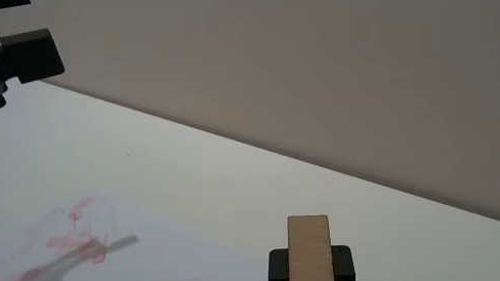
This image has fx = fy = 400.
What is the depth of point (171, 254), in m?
0.325
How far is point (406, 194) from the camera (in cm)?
40.0
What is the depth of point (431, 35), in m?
0.350
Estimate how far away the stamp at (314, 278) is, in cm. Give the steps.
Physical size ≈ 1.7 cm
Opposite edges: (288, 280), (334, 277)
Size in the image = √((334 - 288)² + (280 - 277)²) = 46 px
Depth = focal length · physical size / size in the image = 400 · 1.7 / 46 = 14.8 cm
